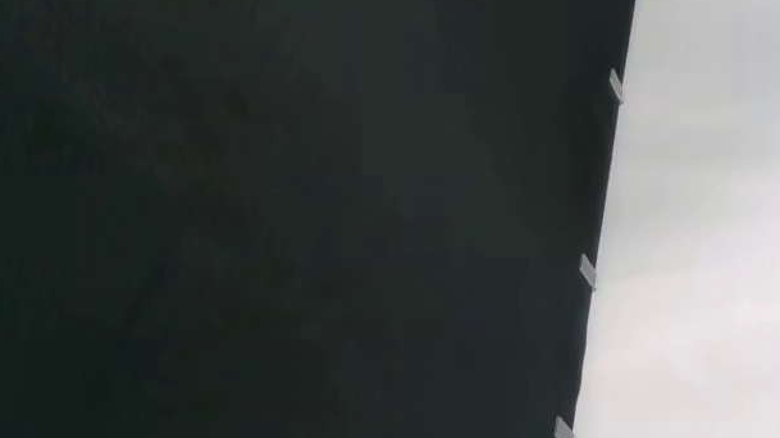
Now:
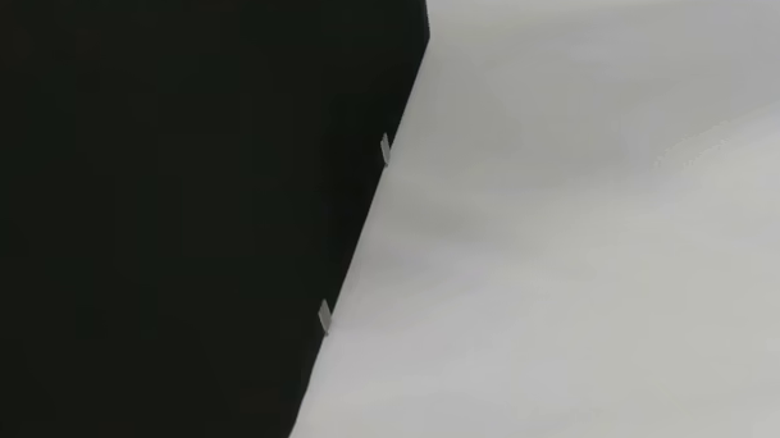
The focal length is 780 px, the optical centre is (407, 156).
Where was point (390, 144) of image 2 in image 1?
[620, 79]
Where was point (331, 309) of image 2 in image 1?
[592, 263]
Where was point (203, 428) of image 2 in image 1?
[486, 401]
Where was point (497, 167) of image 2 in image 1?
[750, 75]
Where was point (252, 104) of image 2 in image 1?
[461, 70]
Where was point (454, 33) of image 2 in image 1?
out of view
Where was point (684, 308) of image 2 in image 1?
out of view
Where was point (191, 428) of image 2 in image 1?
[474, 402]
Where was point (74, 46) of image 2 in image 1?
[274, 54]
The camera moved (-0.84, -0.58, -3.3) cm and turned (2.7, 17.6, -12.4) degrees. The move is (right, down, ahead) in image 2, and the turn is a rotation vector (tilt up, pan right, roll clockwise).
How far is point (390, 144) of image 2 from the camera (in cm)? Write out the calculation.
Same point in image 1: (620, 79)
Lens distortion: small
With the camera's turn undone = (620, 79) rotated by (-2.7, -17.6, 12.4) degrees = (384, 138)
Shift in x = 384 - 390 = -6 px, too small to triangulate
Depth ≈ 102.1 cm
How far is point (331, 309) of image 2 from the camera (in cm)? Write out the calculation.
Same point in image 1: (592, 263)
Lens distortion: small
With the camera's turn undone = (592, 263) rotated by (-2.7, -17.6, 12.4) degrees = (320, 309)
Shift in x = 320 - 331 = -11 px
Pixels from centre = 320 - 407 = -87 px
Depth = (focal length * move right - pixels from centre * move ahead) / shift = (780 * (-0.84) - (-87) * (-3.3)) / (-11) = (-655.2 - 287.1) / (-11) = -942.3 / (-11) = 85.7 cm
